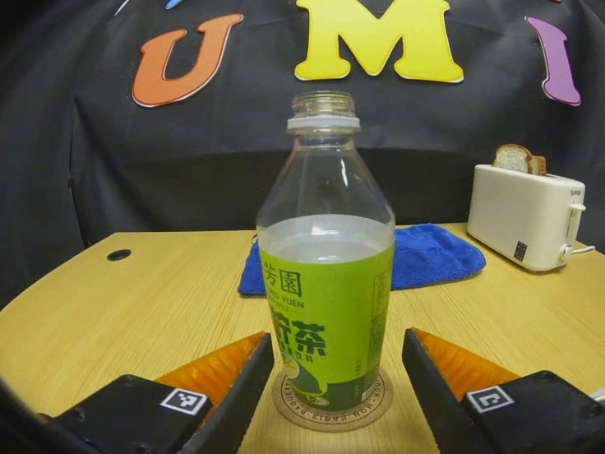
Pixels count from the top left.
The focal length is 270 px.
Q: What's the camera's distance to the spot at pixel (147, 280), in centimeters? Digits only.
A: 33.7
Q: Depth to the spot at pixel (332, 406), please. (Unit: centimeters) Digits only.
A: 11.9
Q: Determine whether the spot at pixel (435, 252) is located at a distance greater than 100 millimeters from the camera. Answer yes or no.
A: Yes.
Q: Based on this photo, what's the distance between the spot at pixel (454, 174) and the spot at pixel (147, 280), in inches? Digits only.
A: 22.7
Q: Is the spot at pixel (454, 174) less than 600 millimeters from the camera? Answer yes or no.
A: Yes.
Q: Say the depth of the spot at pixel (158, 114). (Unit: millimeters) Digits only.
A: 490
